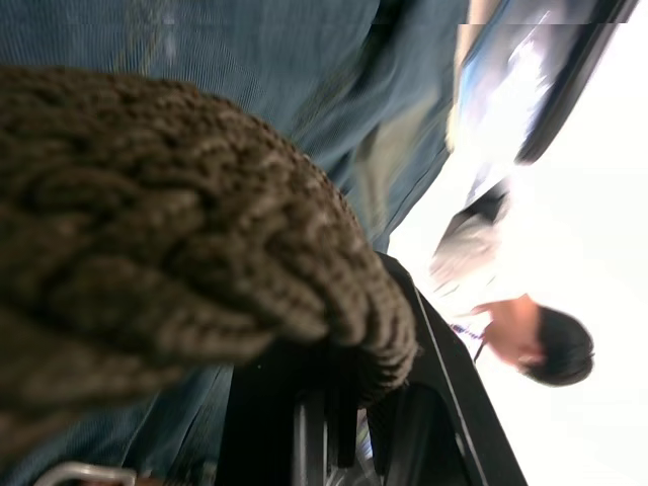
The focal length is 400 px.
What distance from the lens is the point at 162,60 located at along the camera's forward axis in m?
0.129

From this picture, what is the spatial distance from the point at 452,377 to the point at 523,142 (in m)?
0.504

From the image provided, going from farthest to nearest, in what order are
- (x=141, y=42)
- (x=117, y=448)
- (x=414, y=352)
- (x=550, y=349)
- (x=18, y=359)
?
1. (x=550, y=349)
2. (x=117, y=448)
3. (x=141, y=42)
4. (x=414, y=352)
5. (x=18, y=359)

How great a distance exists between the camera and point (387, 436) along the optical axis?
64 millimetres

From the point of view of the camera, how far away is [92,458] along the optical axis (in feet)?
0.576

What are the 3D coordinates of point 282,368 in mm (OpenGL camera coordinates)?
(-6, -19, -61)

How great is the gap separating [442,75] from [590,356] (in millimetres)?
837

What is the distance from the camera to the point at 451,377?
0.060 metres

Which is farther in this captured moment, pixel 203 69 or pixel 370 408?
pixel 203 69

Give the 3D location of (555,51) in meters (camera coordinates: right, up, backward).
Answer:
(0.230, 0.188, -0.388)

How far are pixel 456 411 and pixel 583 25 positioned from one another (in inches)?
18.15

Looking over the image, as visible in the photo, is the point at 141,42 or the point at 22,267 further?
the point at 141,42

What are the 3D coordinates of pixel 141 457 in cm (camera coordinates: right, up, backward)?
(-9.2, -11.0, -20.2)

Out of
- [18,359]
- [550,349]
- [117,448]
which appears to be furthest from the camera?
[550,349]

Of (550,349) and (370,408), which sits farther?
(550,349)

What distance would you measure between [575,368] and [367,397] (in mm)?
987

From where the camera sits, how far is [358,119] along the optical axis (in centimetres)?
23.3

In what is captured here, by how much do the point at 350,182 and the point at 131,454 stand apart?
19.1 centimetres

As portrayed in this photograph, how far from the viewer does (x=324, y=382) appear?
0.201ft

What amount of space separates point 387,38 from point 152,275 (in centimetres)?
22.0

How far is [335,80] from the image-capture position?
20.4 centimetres

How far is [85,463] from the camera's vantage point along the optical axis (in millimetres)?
173

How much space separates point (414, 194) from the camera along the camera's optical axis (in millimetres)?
355
